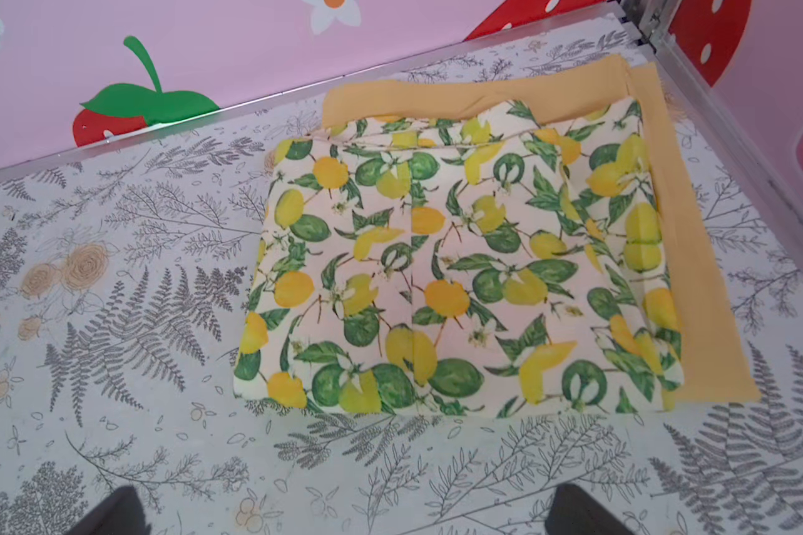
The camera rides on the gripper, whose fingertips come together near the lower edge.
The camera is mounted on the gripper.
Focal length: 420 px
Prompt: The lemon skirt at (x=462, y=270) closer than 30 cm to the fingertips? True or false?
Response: true

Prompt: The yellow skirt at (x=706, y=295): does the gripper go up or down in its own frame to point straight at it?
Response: down

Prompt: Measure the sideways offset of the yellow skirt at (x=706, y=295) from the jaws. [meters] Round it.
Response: right 0.21 m

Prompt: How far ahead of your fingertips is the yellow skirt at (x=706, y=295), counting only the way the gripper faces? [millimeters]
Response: 152 mm

